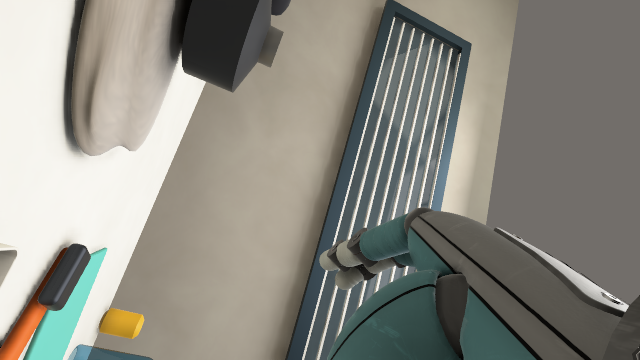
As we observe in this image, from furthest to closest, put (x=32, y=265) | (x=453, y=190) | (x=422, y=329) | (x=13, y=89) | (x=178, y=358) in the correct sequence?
(x=453, y=190), (x=178, y=358), (x=32, y=265), (x=13, y=89), (x=422, y=329)

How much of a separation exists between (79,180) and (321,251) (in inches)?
43.49

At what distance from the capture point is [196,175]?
137.2 centimetres

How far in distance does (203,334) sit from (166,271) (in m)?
0.290

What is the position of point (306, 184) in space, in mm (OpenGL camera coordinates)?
(-64, -21, -1521)

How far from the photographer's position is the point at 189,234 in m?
1.325

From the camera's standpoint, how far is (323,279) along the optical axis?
4.601 ft

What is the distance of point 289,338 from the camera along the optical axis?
4.535 ft

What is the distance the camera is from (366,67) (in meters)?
1.737

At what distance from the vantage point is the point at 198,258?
1.321 meters

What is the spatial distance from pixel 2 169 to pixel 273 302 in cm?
124.4

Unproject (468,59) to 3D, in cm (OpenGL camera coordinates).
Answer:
(87.0, 70.6, -189.0)

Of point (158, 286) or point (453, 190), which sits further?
point (453, 190)

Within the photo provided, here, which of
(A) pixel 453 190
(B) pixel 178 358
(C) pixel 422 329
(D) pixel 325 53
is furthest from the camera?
(A) pixel 453 190

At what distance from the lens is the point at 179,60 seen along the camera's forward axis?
0.638 meters

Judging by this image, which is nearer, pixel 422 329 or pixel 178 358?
pixel 422 329

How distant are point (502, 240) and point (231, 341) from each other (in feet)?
4.740

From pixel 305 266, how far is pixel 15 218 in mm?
1224

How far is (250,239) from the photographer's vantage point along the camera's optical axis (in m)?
1.399

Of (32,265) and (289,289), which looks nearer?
(32,265)

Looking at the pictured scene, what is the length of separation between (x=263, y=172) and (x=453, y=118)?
108.6 centimetres

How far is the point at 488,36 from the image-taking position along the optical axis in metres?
2.075

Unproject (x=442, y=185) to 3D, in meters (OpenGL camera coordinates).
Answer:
(0.639, -0.029, -1.682)
